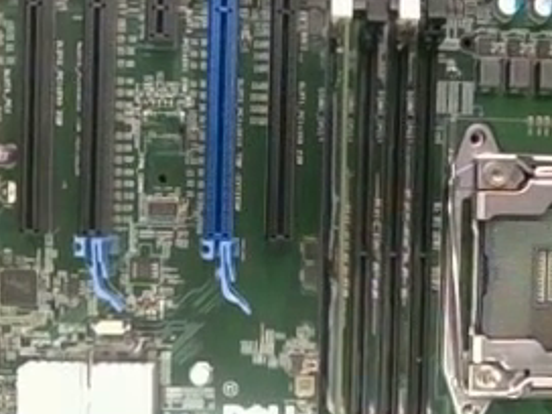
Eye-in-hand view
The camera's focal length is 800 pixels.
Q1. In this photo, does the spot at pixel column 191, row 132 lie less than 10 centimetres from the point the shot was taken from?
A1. no

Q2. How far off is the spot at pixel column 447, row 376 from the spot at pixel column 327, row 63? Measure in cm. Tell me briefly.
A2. Roughly 11.5 centimetres in a straight line.

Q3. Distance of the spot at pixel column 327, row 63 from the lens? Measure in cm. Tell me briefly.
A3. Roughly 27.3 centimetres from the viewpoint.

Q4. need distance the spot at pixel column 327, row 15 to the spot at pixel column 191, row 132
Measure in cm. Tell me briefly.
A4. Estimated: 6.1 centimetres.

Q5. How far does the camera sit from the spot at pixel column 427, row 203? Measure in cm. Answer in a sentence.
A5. It's roughly 27.2 centimetres from the lens.

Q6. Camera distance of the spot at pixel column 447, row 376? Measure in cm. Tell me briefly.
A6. About 27.2 centimetres from the camera.

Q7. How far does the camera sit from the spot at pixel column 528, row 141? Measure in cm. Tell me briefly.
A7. Roughly 27.3 centimetres.

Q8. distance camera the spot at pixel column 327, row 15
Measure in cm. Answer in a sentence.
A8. The depth is 27.3 centimetres.

